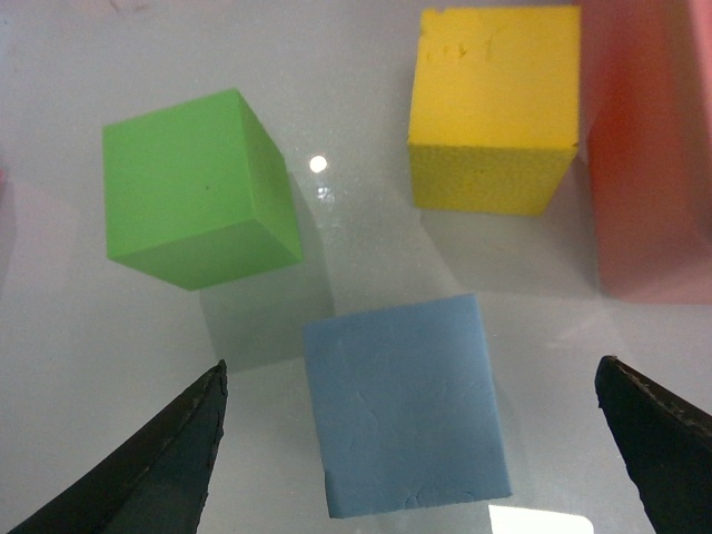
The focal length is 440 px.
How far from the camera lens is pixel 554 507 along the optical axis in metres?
0.181

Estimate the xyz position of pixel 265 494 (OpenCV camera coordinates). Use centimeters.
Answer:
(-4.2, 10.2, 20.1)

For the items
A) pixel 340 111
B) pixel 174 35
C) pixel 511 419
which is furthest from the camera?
pixel 174 35

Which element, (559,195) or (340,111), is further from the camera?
(340,111)

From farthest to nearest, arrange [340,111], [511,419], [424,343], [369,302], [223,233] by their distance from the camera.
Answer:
[340,111]
[369,302]
[511,419]
[223,233]
[424,343]

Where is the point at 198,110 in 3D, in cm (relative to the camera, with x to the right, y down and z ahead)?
(-6.4, -6.5, 17.7)

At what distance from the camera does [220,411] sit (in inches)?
3.85

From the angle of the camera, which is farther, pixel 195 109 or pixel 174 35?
pixel 174 35

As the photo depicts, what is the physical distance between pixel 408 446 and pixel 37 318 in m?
0.225

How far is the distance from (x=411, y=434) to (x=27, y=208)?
265 mm

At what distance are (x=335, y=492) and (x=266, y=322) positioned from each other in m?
0.106

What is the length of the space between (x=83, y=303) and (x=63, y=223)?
53 millimetres

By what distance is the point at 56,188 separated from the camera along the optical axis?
26.3 centimetres

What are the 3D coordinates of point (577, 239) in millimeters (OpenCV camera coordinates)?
(103, -15, 205)

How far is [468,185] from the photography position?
18.5 cm

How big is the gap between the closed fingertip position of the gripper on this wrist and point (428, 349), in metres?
0.041

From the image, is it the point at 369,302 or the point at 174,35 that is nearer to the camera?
the point at 369,302

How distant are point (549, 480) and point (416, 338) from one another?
100 mm

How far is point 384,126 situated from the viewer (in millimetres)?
236

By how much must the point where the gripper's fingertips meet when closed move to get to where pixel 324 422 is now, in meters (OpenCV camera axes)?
(-0.018, 0.024, 0.036)

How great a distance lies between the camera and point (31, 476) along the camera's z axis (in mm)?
222

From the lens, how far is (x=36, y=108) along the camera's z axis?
11.01 inches

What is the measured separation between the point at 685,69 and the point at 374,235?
13.8 centimetres

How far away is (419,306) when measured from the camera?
143 mm

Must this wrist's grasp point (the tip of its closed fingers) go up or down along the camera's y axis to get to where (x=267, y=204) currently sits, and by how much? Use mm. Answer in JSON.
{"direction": "up", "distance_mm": 51}

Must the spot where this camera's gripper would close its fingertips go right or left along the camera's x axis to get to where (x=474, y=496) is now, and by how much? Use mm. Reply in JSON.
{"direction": "right", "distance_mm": 26}

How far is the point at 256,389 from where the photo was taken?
0.700ft
